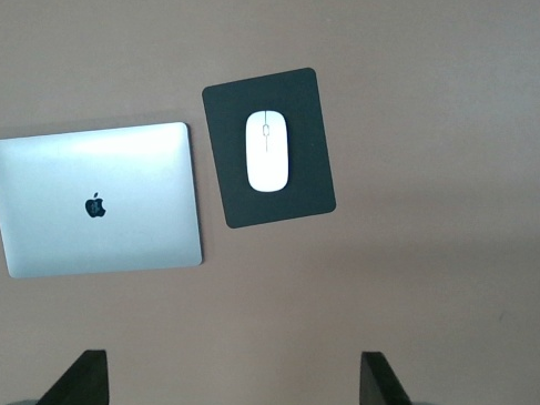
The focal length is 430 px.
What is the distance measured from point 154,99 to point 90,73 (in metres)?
0.100

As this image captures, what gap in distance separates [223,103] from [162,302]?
12.38 inches

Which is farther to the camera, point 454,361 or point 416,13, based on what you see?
point 454,361

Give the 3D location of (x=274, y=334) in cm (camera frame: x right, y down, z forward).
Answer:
(0.7, 20.5, 66.2)

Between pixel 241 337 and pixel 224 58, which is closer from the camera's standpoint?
pixel 224 58

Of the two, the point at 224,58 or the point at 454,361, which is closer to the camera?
the point at 224,58

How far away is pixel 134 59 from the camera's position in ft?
2.005

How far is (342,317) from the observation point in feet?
2.155

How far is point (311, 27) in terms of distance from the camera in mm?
603

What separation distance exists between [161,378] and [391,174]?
0.478 metres

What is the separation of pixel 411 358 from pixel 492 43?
47.5 centimetres

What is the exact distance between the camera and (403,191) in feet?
2.068

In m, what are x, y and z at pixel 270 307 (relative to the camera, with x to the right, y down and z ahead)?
(0.000, 0.162, 0.656)

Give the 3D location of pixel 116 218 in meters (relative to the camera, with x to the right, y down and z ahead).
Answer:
(-0.228, 0.023, 0.634)

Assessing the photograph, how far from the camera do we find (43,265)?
650 millimetres

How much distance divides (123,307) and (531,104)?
67.0 centimetres

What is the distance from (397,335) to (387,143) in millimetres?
293

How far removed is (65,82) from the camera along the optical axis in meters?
0.616

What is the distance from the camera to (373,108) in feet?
2.021

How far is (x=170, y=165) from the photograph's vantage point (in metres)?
0.620

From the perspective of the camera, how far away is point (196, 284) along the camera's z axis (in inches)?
25.72
